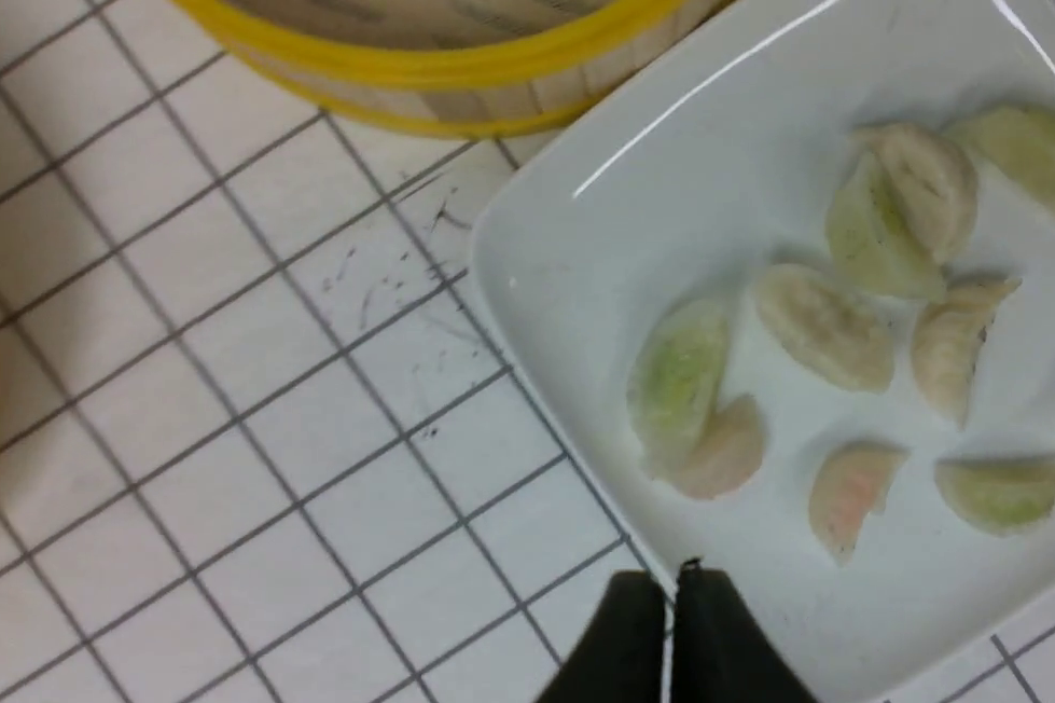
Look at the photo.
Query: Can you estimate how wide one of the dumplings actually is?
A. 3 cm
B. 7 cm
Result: A
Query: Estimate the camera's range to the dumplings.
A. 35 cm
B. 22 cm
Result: A
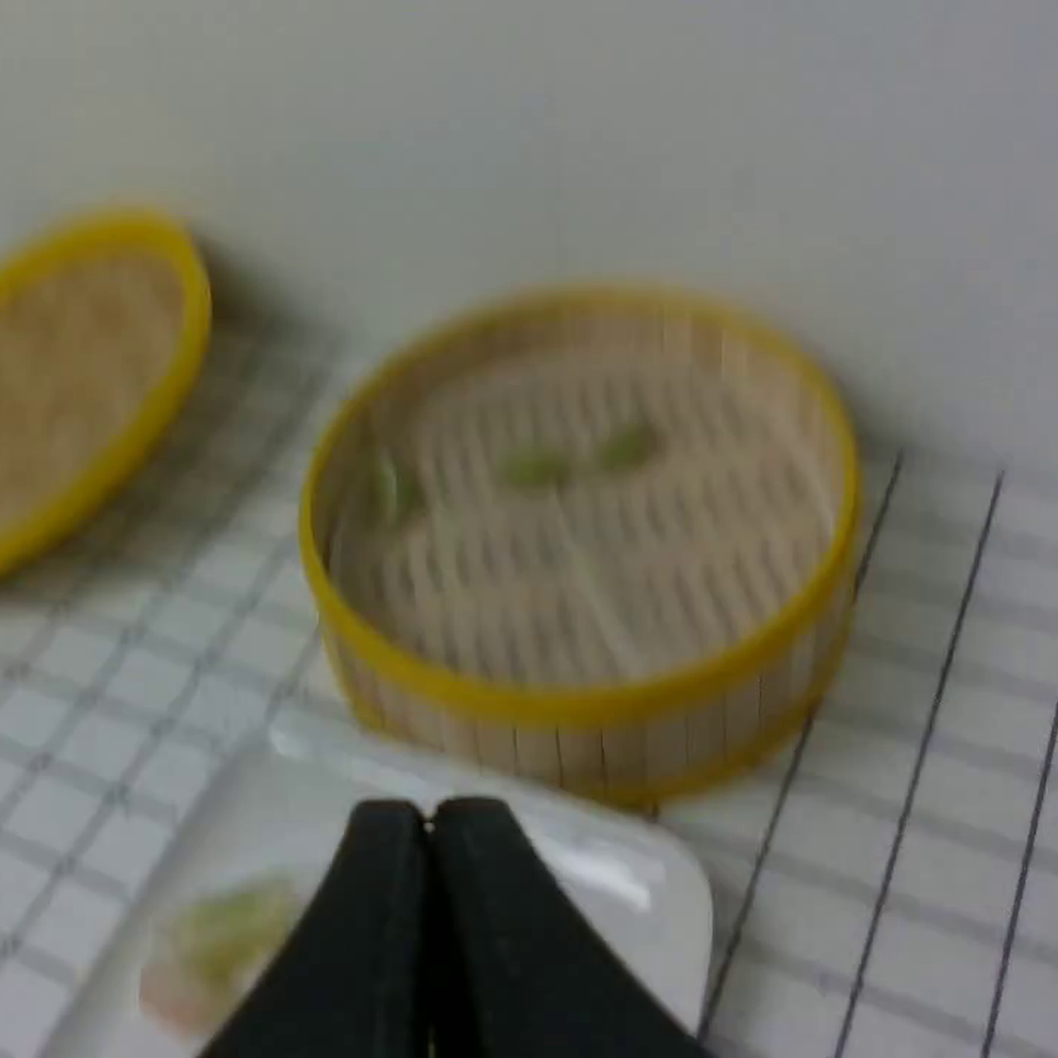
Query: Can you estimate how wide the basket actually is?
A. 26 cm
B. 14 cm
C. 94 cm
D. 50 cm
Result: A
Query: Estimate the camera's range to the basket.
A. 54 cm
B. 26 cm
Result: A
